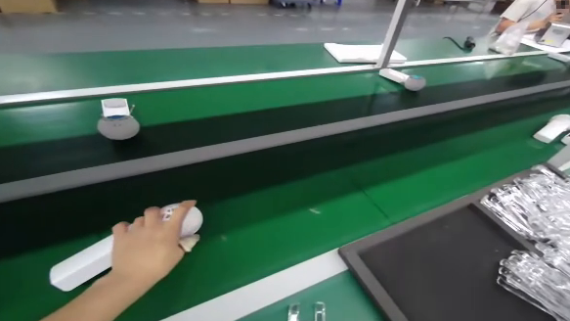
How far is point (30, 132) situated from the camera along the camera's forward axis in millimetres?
745

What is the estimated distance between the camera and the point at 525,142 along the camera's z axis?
733mm

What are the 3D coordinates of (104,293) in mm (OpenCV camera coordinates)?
(-162, 162, 332)

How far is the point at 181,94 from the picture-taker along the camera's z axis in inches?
31.06

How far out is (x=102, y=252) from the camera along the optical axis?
1.414 ft

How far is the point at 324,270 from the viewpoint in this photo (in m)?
0.44

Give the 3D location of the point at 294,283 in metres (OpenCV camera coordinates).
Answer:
(0.017, 0.211, 0.420)

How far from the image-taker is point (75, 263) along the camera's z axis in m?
0.43

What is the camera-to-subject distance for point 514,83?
6.231 ft

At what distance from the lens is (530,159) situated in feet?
2.20

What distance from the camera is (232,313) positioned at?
40.2 centimetres

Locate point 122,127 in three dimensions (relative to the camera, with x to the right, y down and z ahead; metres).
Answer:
(-0.308, -0.090, 0.654)
